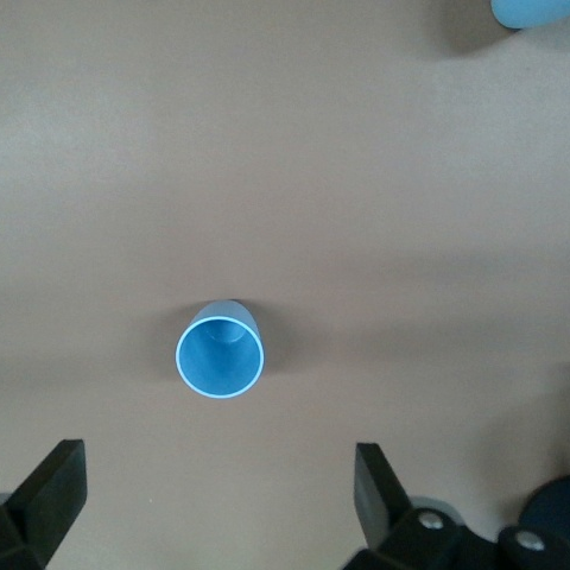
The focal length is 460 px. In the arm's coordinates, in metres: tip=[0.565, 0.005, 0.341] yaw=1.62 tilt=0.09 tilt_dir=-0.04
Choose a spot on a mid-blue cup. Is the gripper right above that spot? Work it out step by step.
Mid-blue cup: at (219, 353)
Where the gripper would land: (244, 277)
Gap right in the picture: about -0.028 m
Gap up in the picture: about -0.079 m
Picture right, in the arm's axes = (cos(yaw), sin(yaw)) = (cos(1.62), sin(1.62)) = (-0.049, 0.999)
Picture up, in the arm's axes = (-sin(yaw), cos(yaw)) = (-0.999, -0.049)
Move = gap right * picture right + gap up * picture up = -0.028 * (-0.049, 0.999) + (-0.079) * (-0.999, -0.049) = (0.080, -0.024) m
Goal = tip + move = (0.565, 0.005) + (0.080, -0.024) = (0.645, -0.019) m
Length of the move = sqrt(0.080^2 + (-0.024)^2) = 0.084 m
Lined up (within 0.02 m)? 0.084 >= 0.02, so no
